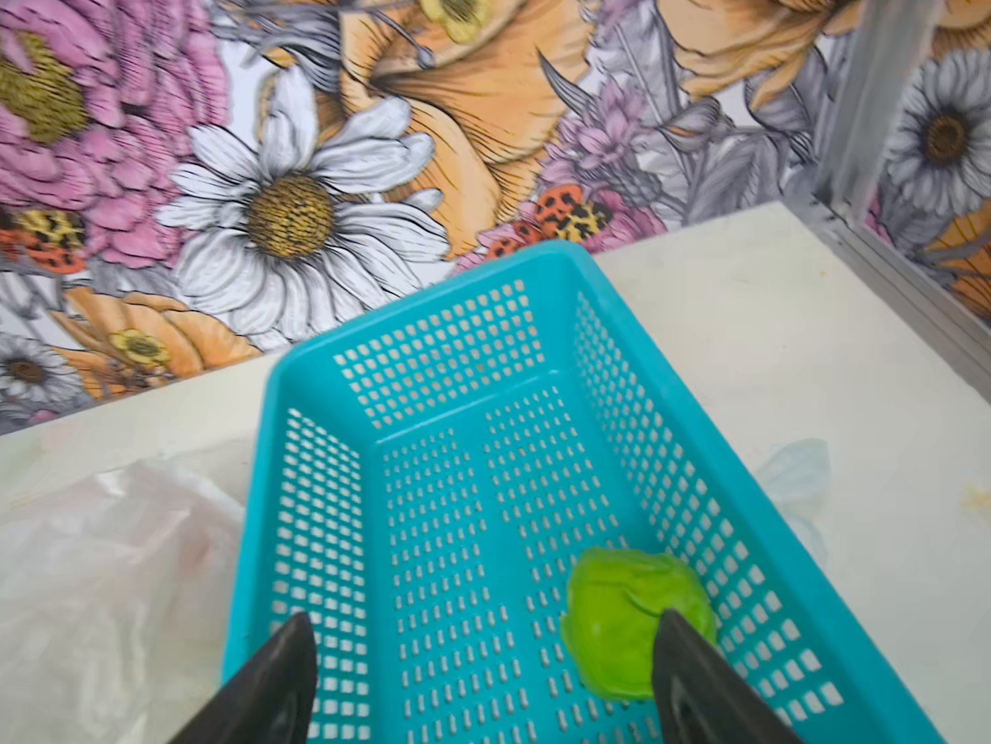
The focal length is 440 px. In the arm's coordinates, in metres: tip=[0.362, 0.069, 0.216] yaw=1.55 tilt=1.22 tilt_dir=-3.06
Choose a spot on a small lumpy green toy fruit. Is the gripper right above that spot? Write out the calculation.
Small lumpy green toy fruit: at (628, 614)
Where the gripper would land: (591, 740)
Error right in the picture ≈ 0.031 m
Error up in the picture ≈ 0.038 m
Picture right, in the arm's axes = (cos(yaw), sin(yaw)) = (cos(1.55), sin(1.55)) = (0.021, 1.000)
Picture up, in the arm's axes = (-sin(yaw), cos(yaw)) = (-1.000, 0.021)
Move = error right · picture right + error up · picture up = 0.031 · (0.021, 1.000) + 0.038 · (-1.000, 0.021) = (-0.037, 0.032) m
Target = tip + move = (0.362, 0.069) + (-0.037, 0.032) = (0.325, 0.101) m
Length of the move = √((-0.037)² + 0.032²) = 0.049 m
Lined up (within 0.02 m)? 0.049 ≥ 0.02, so no
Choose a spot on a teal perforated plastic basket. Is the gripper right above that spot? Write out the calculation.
Teal perforated plastic basket: at (262, 483)
Where the gripper would land: (591, 740)
Error right in the picture ≈ -0.176 m
Error up in the picture ≈ 0.115 m
Picture right, in the arm's axes = (cos(yaw), sin(yaw)) = (cos(1.55), sin(1.55)) = (0.021, 1.000)
Picture up, in the arm's axes = (-sin(yaw), cos(yaw)) = (-1.000, 0.021)
Move = error right · picture right + error up · picture up = -0.176 · (0.021, 1.000) + 0.115 · (-1.000, 0.021) = (-0.119, -0.174) m
Target = tip + move = (0.362, 0.069) + (-0.119, -0.174) = (0.243, -0.105) m
Length of the move = √((-0.119)² + (-0.174)²) = 0.211 m
Lined up (within 0.02 m)? 0.211 ≥ 0.02, so no
